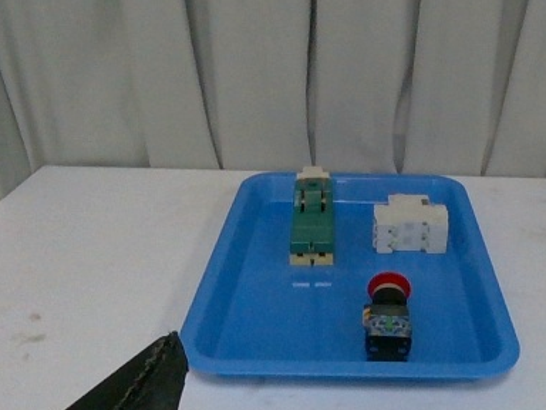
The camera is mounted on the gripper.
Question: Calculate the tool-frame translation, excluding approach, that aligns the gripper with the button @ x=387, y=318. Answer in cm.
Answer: The gripper should go 1.7cm to the right and 22.0cm down.

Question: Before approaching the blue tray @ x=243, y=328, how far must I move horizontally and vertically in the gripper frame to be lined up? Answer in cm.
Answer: Go 10.3cm to the left and 25.1cm down.

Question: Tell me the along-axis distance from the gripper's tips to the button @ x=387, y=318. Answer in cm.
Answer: That'd be 27.3cm.

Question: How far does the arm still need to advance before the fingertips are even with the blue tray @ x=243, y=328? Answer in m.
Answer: The blue tray @ x=243, y=328: 0.297m.

